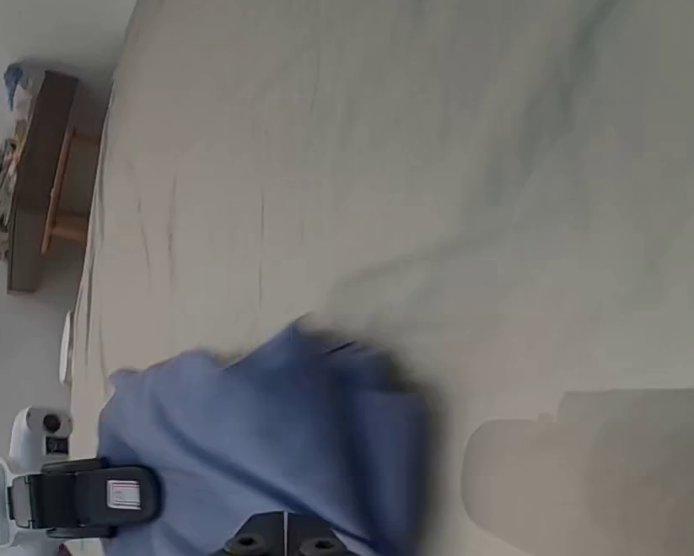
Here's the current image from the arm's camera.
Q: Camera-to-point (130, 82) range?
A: around 993 millimetres
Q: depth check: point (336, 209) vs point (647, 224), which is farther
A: point (336, 209)
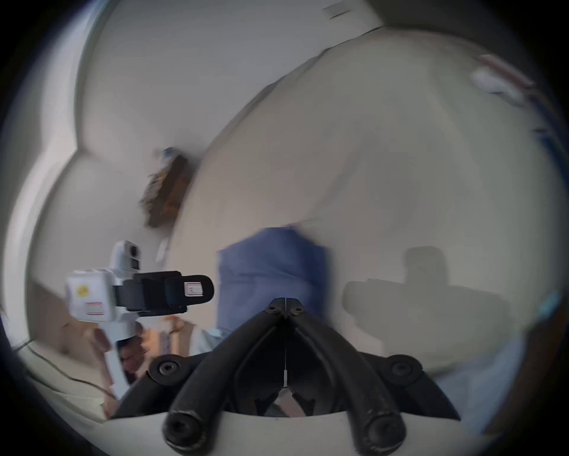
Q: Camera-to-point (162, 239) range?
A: around 2021 millimetres
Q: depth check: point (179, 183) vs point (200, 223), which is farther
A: point (179, 183)
